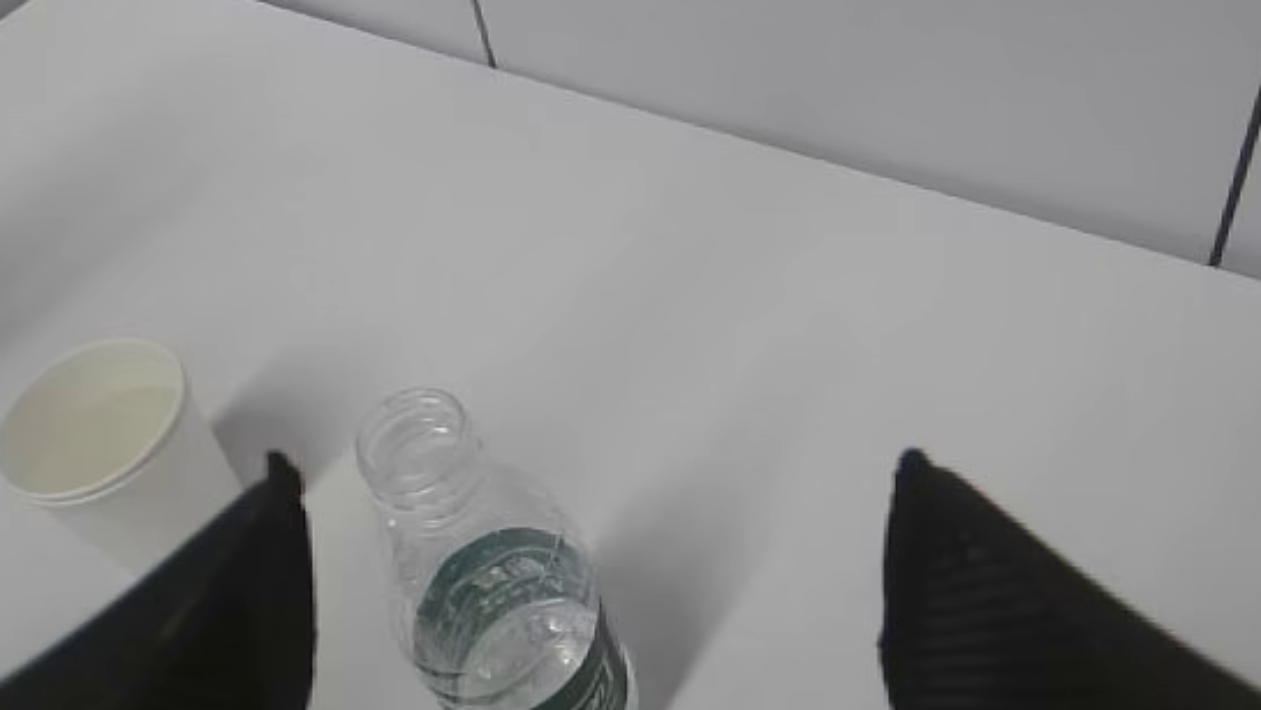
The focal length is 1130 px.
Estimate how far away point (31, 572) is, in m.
0.48
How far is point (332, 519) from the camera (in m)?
0.47
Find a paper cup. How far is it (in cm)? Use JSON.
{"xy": [105, 442], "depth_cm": 44.2}
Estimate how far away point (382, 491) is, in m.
0.28
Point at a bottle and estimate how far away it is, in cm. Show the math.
Position in the image: (505, 634)
Edge pixels: (401, 646), (578, 546)
Size in pixels = √((578 − 401)² + (646 − 546)²) = 203 px
Physical size ≈ 5.5 cm
Distance from the camera = focal length × physical size / size in pixels = 1130 × 5.5 / 203 = 30.6 cm
